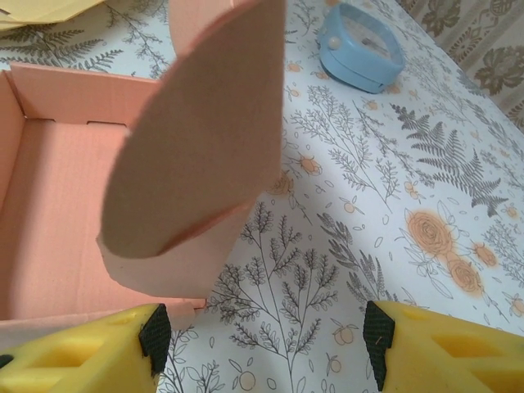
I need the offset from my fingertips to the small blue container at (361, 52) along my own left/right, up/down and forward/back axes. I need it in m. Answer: right: 0.097 meters / up: 0.067 meters / forward: 0.276 meters
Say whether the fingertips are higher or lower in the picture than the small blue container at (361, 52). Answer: lower
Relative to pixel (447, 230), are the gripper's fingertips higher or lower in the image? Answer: lower
